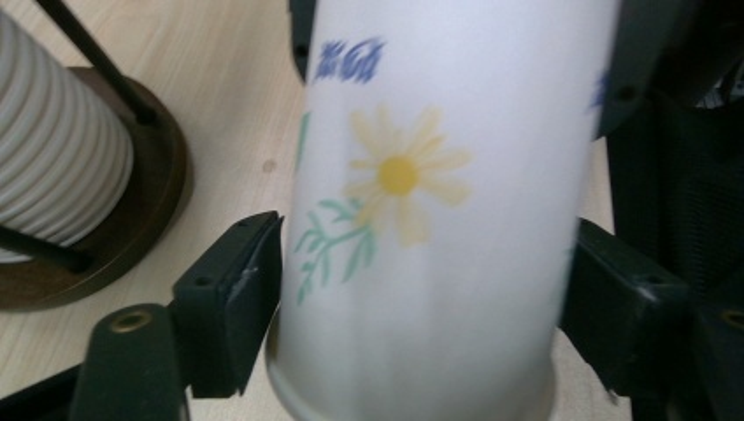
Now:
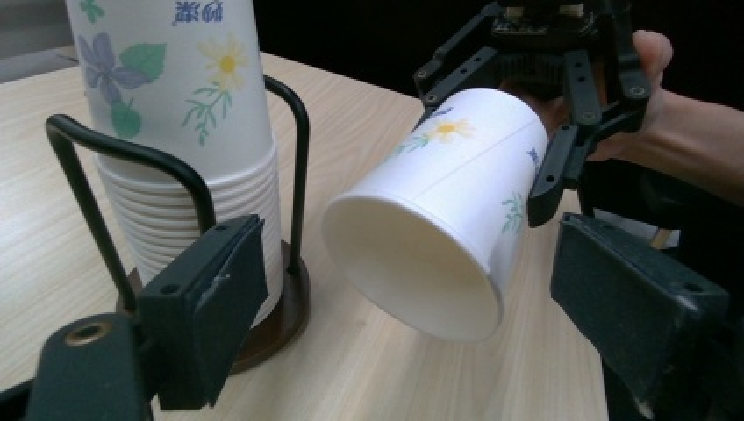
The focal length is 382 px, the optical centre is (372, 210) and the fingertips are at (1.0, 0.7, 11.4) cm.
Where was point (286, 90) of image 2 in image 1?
out of view
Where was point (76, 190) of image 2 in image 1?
out of view
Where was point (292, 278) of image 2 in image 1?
[148, 129]
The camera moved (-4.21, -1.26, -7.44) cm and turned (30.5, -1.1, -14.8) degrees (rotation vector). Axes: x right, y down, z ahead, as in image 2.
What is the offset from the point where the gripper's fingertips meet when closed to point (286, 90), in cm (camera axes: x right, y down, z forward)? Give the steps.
In image 1: out of view, so can't triangulate
Depth by eye ≈ 17.9 cm
Right of the camera = (x - centre x) · depth / focal length = (286 - 372) · 17.9 / 382 = -4.0 cm
Down from the camera = (y - centre y) · depth / focal length = (90 - 210) · 17.9 / 382 = -5.6 cm
From the fingertips = (right, down, depth) - fingertips = (-4.0, -5.6, 17.9) - (1.0, 0.7, 11.4) = (-5.0, -6.3, 6.5) cm
Between the fingers? no
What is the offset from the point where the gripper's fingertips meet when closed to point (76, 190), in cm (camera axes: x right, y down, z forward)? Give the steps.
In image 1: out of view, so can't triangulate
Depth by eye ≈ 15.7 cm
Right of the camera ≈ -12.3 cm
Down from the camera ≈ -0.9 cm
From the fingertips = (right, down, depth) - fingertips = (-12.3, -0.9, 15.7) - (1.0, 0.7, 11.4) = (-13.3, -1.6, 4.3) cm
Between the fingers? no
